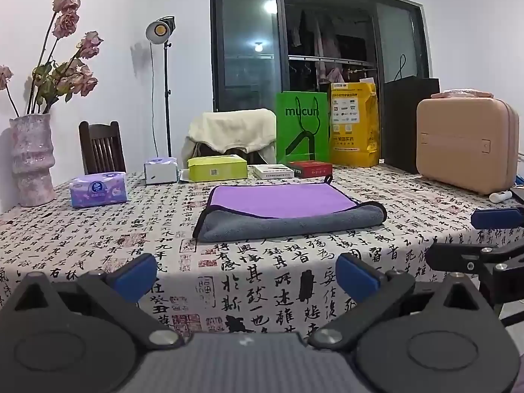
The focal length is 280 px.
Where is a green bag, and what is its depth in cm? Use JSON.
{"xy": [300, 127], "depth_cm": 94.6}
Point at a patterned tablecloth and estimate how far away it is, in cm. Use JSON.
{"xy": [98, 236], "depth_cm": 40.6}
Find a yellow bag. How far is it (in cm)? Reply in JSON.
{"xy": [353, 124], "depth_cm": 94.4}
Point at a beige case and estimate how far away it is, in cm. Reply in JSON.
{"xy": [467, 144], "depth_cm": 52.8}
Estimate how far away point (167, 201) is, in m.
0.614
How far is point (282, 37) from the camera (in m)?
2.298
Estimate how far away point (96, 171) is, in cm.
112.7
